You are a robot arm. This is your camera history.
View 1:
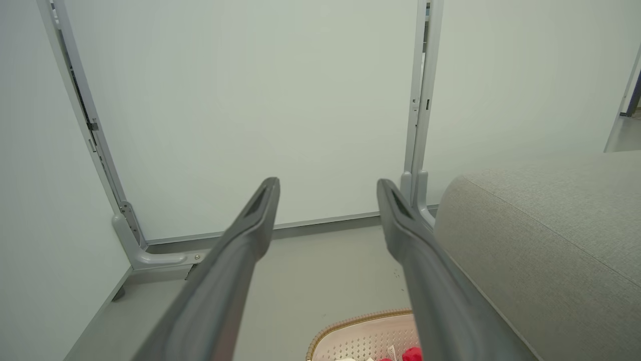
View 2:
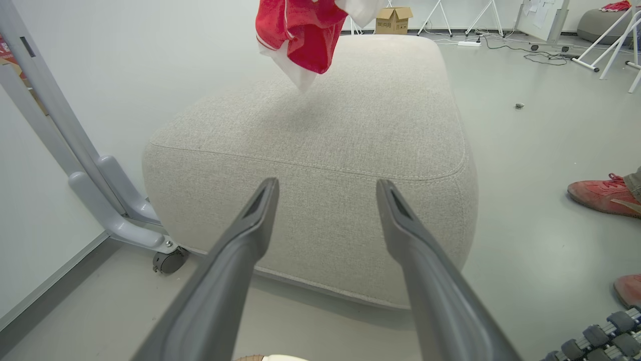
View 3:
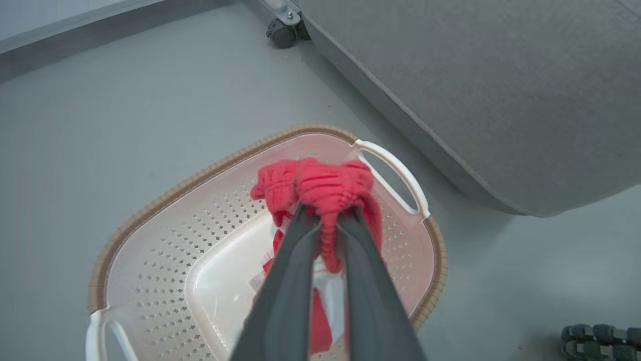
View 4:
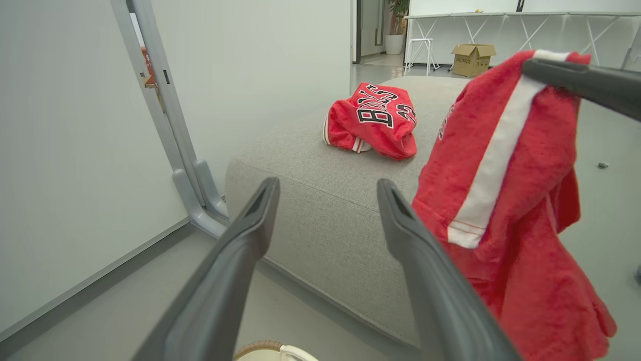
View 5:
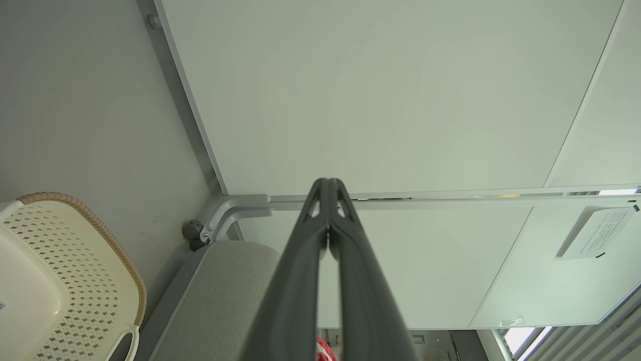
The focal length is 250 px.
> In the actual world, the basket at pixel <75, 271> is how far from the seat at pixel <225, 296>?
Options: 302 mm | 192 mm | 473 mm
302 mm
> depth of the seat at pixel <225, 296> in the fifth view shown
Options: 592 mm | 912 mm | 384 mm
592 mm
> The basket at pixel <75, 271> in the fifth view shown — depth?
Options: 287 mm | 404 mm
404 mm
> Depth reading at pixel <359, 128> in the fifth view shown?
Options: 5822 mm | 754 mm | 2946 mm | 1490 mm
754 mm
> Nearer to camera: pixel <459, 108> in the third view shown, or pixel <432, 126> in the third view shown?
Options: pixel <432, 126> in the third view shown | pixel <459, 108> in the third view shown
pixel <459, 108> in the third view shown
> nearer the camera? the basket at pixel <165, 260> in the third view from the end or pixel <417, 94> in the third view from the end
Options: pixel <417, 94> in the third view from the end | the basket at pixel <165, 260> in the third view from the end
the basket at pixel <165, 260> in the third view from the end
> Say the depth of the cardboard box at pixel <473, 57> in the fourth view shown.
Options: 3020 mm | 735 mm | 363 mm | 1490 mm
3020 mm
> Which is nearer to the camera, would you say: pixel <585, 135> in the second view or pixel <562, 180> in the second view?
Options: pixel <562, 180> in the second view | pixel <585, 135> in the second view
pixel <562, 180> in the second view
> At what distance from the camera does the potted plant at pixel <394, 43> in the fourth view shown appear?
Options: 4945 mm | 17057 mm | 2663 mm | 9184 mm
4945 mm
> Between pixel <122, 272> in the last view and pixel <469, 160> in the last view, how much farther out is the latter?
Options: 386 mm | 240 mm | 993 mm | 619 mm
386 mm
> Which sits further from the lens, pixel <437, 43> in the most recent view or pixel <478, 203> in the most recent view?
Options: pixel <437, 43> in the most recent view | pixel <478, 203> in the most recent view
pixel <478, 203> in the most recent view
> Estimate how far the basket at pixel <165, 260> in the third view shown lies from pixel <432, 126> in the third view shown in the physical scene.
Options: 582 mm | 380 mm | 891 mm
380 mm
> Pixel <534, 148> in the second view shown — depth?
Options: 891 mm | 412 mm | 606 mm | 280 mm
891 mm
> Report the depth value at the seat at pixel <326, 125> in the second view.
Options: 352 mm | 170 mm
352 mm
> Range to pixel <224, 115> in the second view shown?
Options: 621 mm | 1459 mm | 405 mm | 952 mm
405 mm
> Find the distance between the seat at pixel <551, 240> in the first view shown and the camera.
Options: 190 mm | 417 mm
417 mm
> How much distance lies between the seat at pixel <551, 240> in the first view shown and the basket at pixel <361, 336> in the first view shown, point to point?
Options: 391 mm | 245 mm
391 mm
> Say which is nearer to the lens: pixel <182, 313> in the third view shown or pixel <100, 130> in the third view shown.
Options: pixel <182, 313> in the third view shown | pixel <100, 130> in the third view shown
pixel <182, 313> in the third view shown
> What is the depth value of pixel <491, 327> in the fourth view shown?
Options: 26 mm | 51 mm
51 mm
